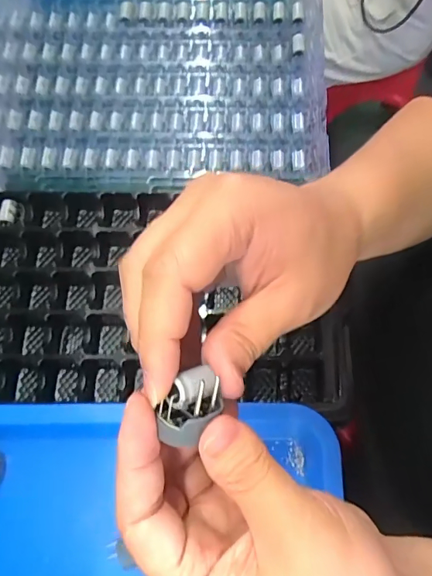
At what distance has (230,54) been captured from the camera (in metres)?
0.47

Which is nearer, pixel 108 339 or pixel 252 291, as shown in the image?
pixel 252 291

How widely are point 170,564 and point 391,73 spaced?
2.807 feet

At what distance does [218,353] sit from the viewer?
0.585 feet

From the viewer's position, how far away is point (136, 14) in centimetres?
48.8

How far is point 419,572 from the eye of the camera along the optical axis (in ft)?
0.63

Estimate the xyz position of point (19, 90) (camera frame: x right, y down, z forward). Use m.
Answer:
(-0.189, -0.190, 0.464)

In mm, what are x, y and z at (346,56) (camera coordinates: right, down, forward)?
(217, -376, 741)

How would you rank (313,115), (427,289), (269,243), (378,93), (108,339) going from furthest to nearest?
(378,93)
(313,115)
(108,339)
(427,289)
(269,243)

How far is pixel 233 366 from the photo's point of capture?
0.576 feet

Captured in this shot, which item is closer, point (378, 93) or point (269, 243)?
point (269, 243)

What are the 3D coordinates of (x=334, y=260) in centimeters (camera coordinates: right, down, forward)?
(5.6, -1.2, 20.3)

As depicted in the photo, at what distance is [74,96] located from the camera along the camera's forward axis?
0.46m

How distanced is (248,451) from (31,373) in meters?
0.27

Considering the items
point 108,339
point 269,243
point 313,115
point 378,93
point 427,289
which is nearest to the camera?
point 269,243

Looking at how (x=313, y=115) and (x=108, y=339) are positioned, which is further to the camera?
(x=313, y=115)

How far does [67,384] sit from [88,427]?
58mm

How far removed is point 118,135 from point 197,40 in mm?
138

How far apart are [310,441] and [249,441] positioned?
0.18 metres

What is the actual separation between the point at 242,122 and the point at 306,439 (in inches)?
12.00

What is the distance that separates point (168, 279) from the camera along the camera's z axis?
6.48 inches

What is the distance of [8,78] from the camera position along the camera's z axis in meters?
0.48

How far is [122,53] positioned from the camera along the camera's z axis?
486 mm
